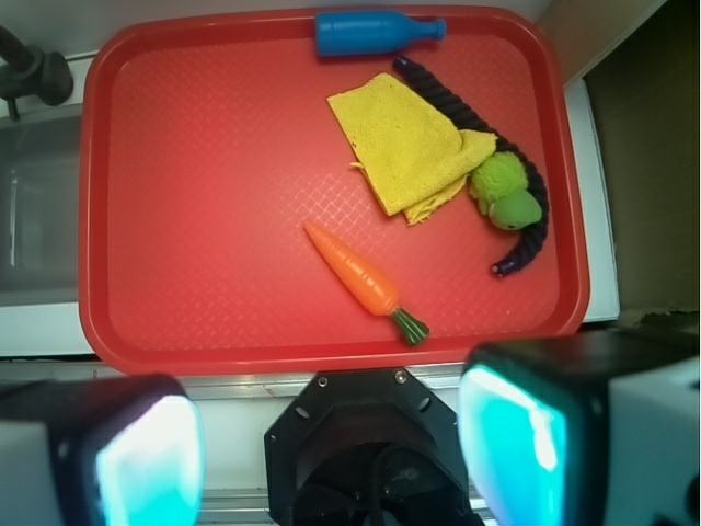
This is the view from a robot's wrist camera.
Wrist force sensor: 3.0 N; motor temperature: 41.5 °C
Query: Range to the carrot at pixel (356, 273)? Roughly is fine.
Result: About 26 centimetres from the camera.
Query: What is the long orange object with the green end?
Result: It is a carrot, probably a toy one.
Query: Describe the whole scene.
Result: A red tray with a few small items on it sits beside what looks like a grey sink with a dark tap on the left. Most of the items are towards the right side of the tray, leaving much of the left side empty. Two gripper fingers with glowing blue-green faces reach in from the bottom of the view.
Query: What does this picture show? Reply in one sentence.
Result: It shows a red tray seen from above, holding a toy carrot, a yellow cloth, a blue bottle, a dark rope-like item and a small green toy, with parts of a gripper at the bottom.
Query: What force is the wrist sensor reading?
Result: The wrist force sensor reads 3.0 N.
